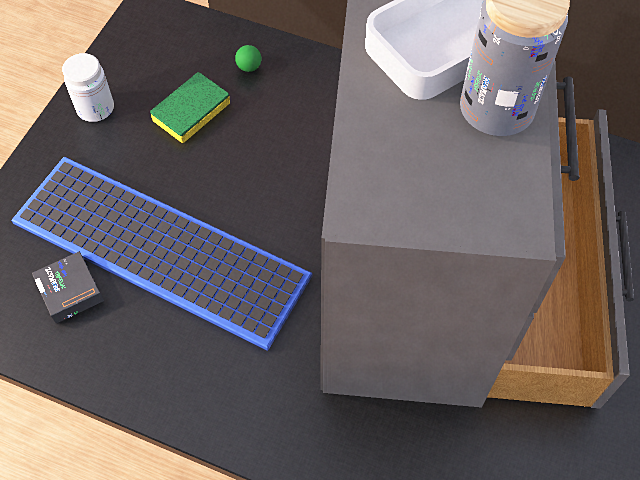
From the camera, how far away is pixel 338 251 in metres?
0.802

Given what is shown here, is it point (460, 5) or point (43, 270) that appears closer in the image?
point (460, 5)

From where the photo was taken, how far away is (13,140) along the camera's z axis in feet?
7.650

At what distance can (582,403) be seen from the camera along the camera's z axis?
111.9 centimetres

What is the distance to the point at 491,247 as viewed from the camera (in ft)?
2.576

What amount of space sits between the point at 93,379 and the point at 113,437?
82.9cm

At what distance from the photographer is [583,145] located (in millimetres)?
1247

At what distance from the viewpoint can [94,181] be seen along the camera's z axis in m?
1.290

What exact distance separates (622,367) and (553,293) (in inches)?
7.97

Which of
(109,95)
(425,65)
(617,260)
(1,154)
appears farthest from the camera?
(1,154)

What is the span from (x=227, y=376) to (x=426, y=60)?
512 mm

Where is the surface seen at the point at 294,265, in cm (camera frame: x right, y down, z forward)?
(-3.6, 3.6, 122.2)

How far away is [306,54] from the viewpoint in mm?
1438

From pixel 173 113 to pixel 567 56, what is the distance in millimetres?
750

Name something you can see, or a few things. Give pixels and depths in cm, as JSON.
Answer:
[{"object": "ball", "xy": [248, 58], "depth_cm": 138.4}, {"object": "tray", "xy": [423, 43], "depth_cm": 90.4}]

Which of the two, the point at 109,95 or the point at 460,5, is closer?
the point at 460,5

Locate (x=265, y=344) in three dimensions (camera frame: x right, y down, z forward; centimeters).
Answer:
(-7.4, 14.2, 116.2)

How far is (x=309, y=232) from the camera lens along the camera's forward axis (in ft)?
4.153
